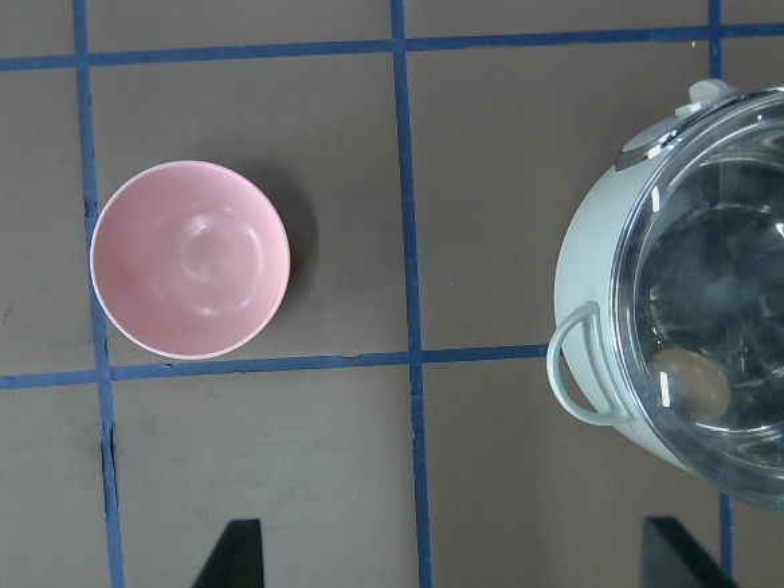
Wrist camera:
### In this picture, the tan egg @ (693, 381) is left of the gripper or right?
right

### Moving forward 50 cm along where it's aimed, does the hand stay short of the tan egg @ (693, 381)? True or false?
false

